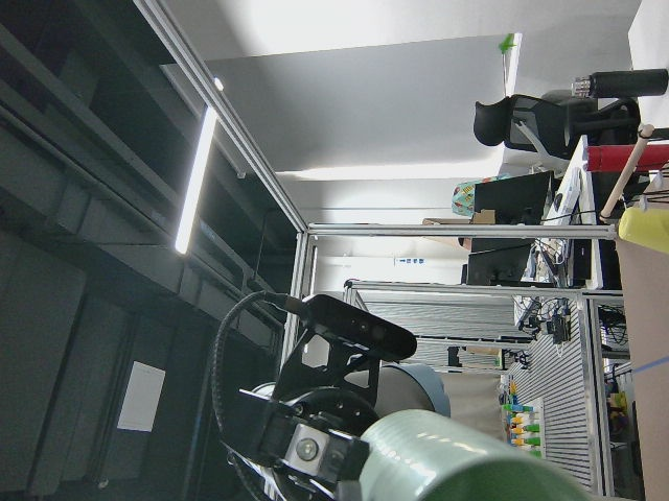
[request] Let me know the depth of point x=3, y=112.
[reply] about 238 cm
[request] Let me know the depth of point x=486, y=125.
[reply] about 300 cm
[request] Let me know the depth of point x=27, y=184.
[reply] about 255 cm
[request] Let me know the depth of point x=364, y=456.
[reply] about 18 cm
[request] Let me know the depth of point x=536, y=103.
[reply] about 284 cm
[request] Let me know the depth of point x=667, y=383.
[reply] about 103 cm
